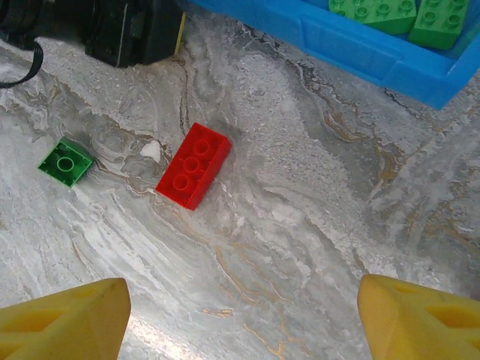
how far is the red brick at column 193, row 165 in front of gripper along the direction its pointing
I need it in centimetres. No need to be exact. Estimated 15 centimetres.
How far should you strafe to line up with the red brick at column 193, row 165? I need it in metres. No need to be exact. That's 0.04 metres left.
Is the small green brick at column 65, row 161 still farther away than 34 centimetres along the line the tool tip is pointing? No.
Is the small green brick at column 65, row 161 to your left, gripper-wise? Yes.
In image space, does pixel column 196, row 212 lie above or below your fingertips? In the photo, pixel column 196, row 212 is above the fingertips.
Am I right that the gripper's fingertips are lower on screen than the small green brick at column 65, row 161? Yes.
